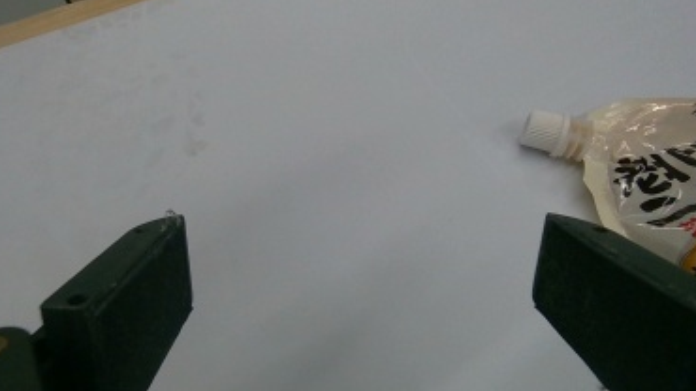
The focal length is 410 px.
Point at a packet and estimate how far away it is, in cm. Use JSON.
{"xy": [642, 141], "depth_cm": 18.4}
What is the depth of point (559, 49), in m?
0.24
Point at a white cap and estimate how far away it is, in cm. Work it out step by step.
Pixel: (546, 132)
Edges: (541, 149), (553, 113)
Apparent size = sqrt((553 - 541)^2 + (149 - 113)^2) = 38 px
Physical size ≈ 1.7 cm
Distance from the camera = focal length * physical size / apparent size = 410 * 1.7 / 38 = 18.3 cm
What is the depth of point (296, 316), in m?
0.16
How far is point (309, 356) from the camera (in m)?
0.15
